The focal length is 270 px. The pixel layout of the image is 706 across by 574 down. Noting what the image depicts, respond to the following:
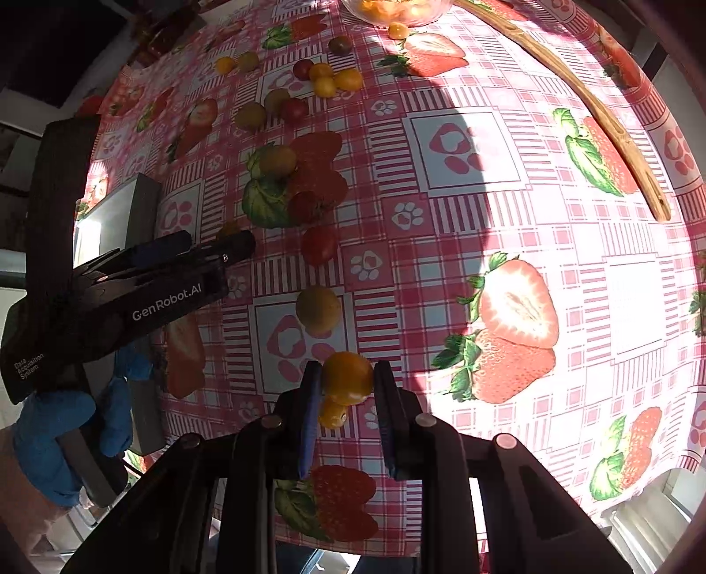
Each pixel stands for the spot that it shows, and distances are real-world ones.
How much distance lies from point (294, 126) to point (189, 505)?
0.776ft

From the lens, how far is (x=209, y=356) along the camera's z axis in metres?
0.192

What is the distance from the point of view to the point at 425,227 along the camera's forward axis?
0.504ft

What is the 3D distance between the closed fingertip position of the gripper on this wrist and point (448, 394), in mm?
63

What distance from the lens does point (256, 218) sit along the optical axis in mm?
186

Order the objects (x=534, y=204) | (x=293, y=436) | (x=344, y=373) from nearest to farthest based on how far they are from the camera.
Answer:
(x=293, y=436), (x=344, y=373), (x=534, y=204)

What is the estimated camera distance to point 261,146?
0.627ft

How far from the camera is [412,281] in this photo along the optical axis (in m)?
0.154

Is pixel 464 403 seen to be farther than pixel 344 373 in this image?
Yes

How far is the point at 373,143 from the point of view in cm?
16.5

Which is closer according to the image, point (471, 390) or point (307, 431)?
point (307, 431)

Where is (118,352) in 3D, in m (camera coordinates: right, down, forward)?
(-0.125, 0.028, 0.108)

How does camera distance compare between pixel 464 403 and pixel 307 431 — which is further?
pixel 464 403

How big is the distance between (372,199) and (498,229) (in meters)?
0.081

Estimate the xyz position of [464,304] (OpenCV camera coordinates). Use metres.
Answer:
(0.068, 0.002, 0.146)

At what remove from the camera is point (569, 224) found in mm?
126

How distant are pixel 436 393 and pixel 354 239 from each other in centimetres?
10.5

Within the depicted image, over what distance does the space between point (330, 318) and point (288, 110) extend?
0.161 m

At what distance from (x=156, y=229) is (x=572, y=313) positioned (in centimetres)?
35.8

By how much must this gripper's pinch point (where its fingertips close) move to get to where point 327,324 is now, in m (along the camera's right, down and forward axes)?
(-0.012, -0.024, 0.020)

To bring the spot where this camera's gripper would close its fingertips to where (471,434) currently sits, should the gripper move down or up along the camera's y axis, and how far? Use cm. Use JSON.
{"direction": "down", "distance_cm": 4.4}

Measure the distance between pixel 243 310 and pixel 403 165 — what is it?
14.8 centimetres

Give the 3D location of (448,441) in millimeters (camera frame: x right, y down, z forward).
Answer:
(27, 37, 62)

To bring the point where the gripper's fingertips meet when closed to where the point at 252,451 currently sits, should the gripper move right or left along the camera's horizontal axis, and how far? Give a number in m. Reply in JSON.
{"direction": "left", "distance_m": 0.025}

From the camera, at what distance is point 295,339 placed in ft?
0.564

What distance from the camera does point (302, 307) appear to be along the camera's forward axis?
150 millimetres

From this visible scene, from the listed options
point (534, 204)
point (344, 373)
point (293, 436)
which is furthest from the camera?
point (534, 204)
